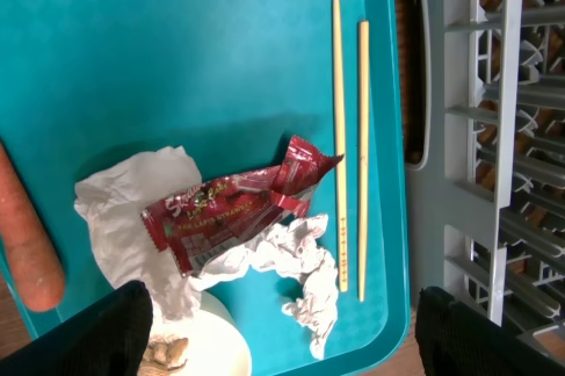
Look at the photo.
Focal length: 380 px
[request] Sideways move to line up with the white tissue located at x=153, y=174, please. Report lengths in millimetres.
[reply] 90 mm left
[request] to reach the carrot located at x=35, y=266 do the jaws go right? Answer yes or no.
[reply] no
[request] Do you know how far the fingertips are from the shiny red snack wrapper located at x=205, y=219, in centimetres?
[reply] about 16.7 cm
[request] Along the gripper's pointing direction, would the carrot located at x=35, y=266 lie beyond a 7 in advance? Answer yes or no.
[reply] no
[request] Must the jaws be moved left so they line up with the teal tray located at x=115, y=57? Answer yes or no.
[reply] yes
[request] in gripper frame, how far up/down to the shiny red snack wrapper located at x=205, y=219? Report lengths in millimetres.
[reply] 71 mm down
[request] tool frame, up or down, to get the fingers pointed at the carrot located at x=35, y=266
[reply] down
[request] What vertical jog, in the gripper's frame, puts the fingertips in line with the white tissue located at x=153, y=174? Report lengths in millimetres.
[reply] 46 mm down
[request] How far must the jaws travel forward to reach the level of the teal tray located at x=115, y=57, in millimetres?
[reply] about 181 mm
